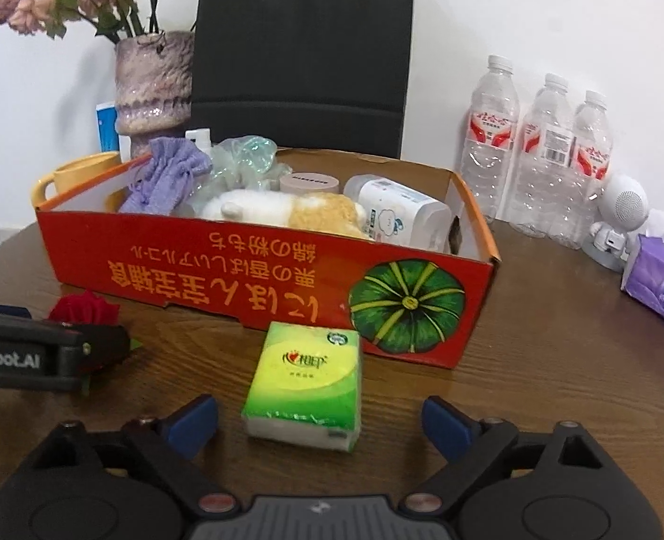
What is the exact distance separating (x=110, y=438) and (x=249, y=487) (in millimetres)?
72

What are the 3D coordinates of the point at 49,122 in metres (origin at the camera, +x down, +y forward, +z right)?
(-0.375, 0.562, -0.642)

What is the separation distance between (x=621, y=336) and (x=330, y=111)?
1.199ft

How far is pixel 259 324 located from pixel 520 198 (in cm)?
39.7

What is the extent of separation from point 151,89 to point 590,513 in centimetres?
52.6

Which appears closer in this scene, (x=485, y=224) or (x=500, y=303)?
(x=485, y=224)

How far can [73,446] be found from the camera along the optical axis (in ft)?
0.194

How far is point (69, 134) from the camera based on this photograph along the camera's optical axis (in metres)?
0.569

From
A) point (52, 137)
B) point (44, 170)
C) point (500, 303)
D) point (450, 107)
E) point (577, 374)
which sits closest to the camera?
point (577, 374)

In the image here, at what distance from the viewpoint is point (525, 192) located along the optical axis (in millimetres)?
413

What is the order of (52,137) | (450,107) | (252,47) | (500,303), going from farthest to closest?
(52,137)
(450,107)
(252,47)
(500,303)

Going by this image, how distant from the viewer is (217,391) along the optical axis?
0.164 metres

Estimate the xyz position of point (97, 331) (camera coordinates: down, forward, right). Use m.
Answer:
(0.024, 0.126, -0.102)

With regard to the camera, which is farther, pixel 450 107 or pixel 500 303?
pixel 450 107

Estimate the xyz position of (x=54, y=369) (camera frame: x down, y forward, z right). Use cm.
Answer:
(3.3, 9.7, -10.4)

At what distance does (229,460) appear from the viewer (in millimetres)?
130

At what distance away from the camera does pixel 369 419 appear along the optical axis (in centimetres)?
15.7

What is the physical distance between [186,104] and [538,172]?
0.477 meters

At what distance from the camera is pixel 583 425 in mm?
154

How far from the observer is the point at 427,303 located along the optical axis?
0.170 m

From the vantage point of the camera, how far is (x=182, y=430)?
9.4cm

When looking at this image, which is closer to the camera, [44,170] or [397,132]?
[397,132]

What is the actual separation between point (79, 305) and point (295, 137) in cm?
28.4
